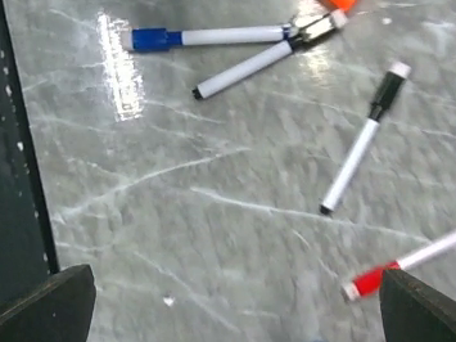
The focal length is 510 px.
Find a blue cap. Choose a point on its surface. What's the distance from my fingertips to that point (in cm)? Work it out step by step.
Where the fingertips would meet: at (233, 278), depth ≈ 14.9 cm
Blue cap: at (145, 39), depth ≈ 33.2 cm
Forward = object depth - fingertip depth = 33.2 - 14.9 = 18.3 cm
Right of the fingertips ≈ -6.4 cm
Down from the fingertips ≈ -13.5 cm
Distance = √(forward² + right² + down²) = √(18.3² + (-6.4)² + (-13.5)²) = 23.6 cm
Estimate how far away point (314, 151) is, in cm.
35.0
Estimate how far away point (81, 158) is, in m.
0.353
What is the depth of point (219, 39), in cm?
33.5
